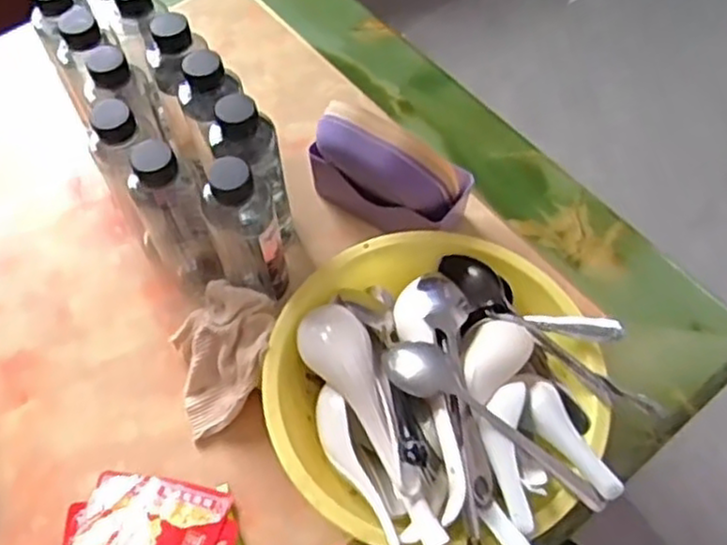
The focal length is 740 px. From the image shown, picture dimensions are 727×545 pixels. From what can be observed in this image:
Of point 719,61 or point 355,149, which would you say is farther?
point 719,61

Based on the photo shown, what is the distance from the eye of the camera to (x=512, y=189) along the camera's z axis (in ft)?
2.366

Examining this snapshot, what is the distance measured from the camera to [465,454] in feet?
1.753

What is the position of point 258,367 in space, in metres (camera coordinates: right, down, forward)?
(-0.082, 0.074, 0.579)

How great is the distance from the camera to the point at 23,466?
595mm

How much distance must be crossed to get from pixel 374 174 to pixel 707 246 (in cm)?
87.3

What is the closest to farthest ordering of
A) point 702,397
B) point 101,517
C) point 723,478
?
1. point 101,517
2. point 702,397
3. point 723,478

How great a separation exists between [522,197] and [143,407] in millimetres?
397

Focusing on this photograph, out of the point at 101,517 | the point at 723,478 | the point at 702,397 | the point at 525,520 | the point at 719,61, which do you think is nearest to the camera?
the point at 525,520

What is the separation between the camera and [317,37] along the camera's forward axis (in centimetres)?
84.0

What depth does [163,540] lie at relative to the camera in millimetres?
546

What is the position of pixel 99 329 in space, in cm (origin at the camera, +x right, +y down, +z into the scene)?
(-23.4, 5.1, 65.2)

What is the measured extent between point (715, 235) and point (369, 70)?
0.760 m

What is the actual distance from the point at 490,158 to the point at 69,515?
1.614ft

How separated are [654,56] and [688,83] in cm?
9.3

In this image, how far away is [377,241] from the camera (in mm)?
618

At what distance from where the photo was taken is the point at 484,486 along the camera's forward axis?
52.8 centimetres

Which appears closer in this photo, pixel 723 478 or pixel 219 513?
pixel 219 513

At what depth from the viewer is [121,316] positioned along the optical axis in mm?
659

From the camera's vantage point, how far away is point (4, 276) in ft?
2.225

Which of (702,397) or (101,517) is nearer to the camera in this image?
(101,517)

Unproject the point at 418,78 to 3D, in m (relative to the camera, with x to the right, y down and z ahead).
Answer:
(0.059, -0.207, 0.780)

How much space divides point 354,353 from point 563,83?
3.171 ft
